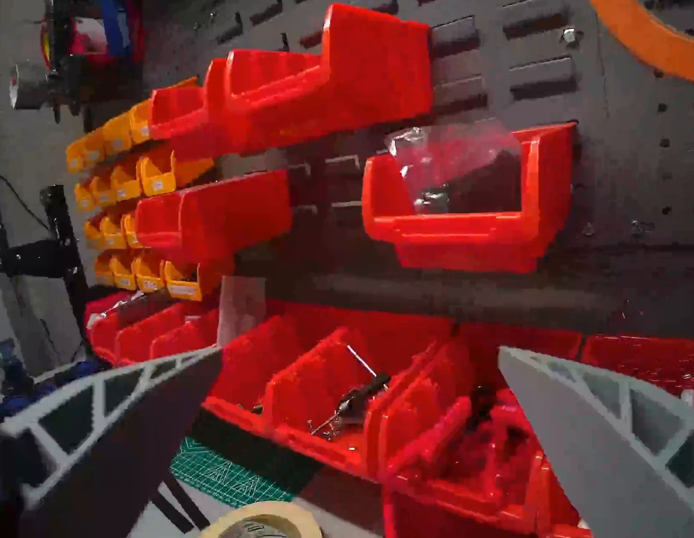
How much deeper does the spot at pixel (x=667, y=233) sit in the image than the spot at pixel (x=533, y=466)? Close to 7.0 centimetres.
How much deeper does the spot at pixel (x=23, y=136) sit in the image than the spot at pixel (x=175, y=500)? Close to 107.0 centimetres.
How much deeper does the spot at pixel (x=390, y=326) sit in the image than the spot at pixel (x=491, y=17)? Close to 11.0 centimetres.
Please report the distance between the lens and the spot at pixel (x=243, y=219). The spot at pixel (x=243, y=219) sits about 44.8 centimetres away.
